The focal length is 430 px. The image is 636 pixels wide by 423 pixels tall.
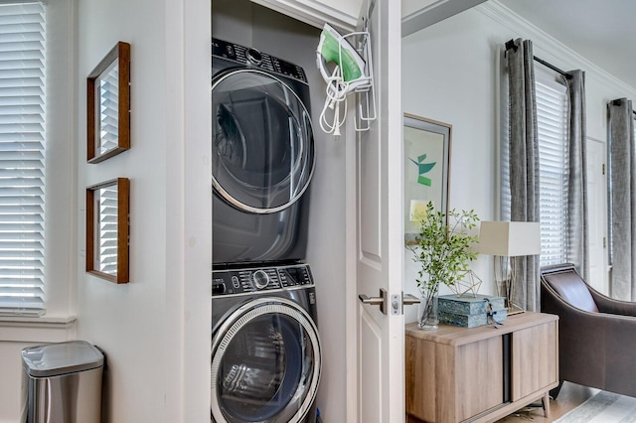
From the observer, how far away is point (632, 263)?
4570 millimetres

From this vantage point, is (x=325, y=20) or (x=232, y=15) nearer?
(x=325, y=20)

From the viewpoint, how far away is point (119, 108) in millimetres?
1653

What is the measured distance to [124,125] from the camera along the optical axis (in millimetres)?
1656

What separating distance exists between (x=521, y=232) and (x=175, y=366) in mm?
2167

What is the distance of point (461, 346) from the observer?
6.73 ft

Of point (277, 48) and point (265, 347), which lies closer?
point (265, 347)

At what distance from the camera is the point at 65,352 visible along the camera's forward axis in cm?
187

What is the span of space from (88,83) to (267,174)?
1044 mm

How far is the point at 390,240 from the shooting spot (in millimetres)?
1380

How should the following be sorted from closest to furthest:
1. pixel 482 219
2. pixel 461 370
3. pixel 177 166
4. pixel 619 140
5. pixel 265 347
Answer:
pixel 177 166 → pixel 265 347 → pixel 461 370 → pixel 482 219 → pixel 619 140

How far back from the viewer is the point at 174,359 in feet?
4.33

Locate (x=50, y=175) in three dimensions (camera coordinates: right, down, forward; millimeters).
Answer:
(-1446, -196, 2307)

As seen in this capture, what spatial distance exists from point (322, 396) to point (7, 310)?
5.60 feet

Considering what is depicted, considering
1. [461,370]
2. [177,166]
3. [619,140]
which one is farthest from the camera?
[619,140]

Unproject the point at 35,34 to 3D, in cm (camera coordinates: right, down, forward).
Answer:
(-154, -96, 232)

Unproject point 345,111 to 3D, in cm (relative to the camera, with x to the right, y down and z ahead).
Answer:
(12, -44, 187)

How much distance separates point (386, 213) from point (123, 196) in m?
1.00

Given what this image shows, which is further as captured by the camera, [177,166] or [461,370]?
[461,370]

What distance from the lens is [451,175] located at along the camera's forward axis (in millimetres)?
2830

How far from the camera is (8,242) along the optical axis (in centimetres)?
229

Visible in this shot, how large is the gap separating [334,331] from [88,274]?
1.22 meters

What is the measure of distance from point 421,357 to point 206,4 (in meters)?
1.82
